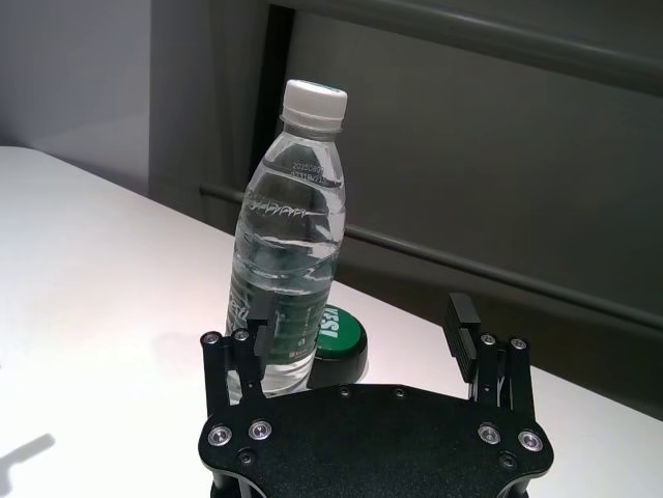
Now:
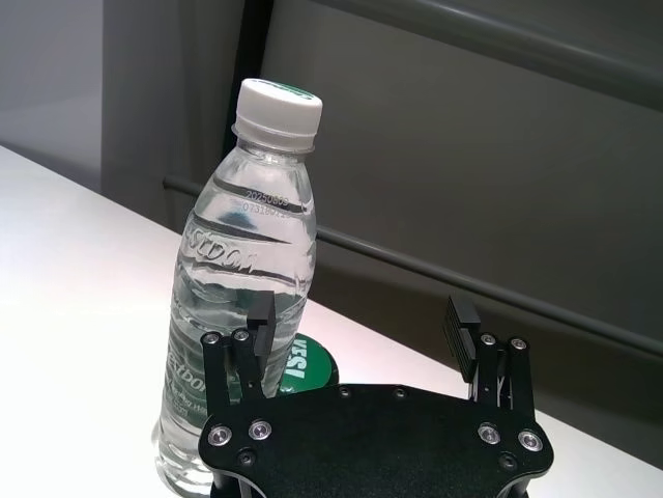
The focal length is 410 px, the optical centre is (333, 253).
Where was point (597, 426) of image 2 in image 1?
hidden
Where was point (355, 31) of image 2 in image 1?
[371, 39]
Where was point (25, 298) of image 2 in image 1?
[97, 285]
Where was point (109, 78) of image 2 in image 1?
[153, 96]
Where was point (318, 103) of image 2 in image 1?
[344, 94]
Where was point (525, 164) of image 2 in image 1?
[542, 155]
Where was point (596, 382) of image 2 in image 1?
[626, 368]
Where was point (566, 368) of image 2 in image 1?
[594, 355]
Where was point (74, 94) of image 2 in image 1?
[123, 112]
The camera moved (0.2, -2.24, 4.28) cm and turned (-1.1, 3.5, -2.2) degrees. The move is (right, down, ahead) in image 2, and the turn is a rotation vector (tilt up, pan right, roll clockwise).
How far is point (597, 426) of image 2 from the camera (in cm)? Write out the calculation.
Match in image 1: hidden, so can't triangulate
Estimated depth ≈ 94.3 cm
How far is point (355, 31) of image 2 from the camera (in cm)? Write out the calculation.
Match in image 1: (371, 39)
Lens distortion: small
With the camera's turn undone = (371, 39) rotated by (1.1, -3.5, 2.2) degrees = (354, 31)
Shift in x = 354 − 355 = -1 px, too small to triangulate
Estimated depth ≈ 72.0 cm
